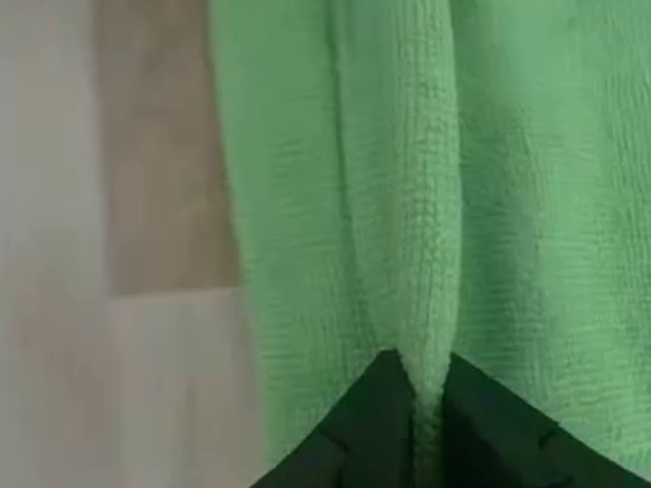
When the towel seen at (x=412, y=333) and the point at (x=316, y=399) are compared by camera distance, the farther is the point at (x=316, y=399).
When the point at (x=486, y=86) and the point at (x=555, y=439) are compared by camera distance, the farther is the point at (x=486, y=86).
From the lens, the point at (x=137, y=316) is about 5 inches away.
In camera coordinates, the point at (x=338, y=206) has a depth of 5 inches.
